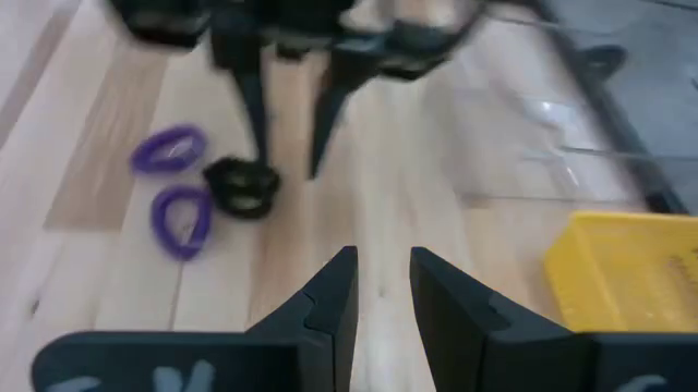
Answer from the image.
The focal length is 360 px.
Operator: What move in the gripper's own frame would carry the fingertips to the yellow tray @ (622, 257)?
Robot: right: 23.4 cm, down: 10.7 cm and forward: 18.3 cm
